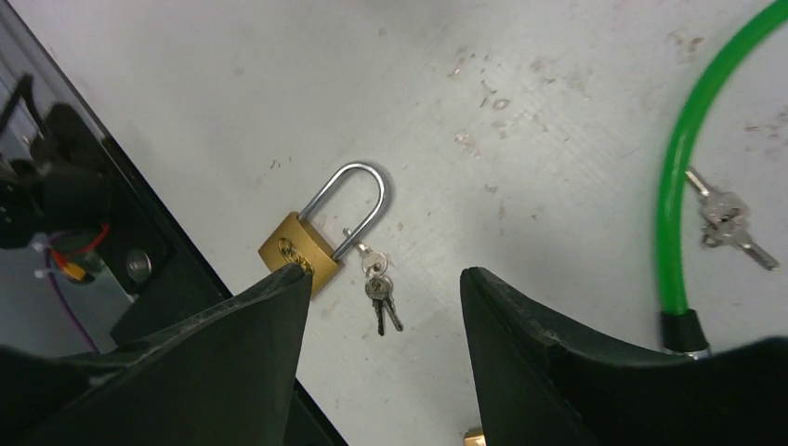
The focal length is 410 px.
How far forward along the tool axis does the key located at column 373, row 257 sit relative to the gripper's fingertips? 9.0 centimetres
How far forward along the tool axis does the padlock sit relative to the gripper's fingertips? 10.1 centimetres
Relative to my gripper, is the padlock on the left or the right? left
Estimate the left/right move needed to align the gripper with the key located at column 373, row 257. 1.0 centimetres left
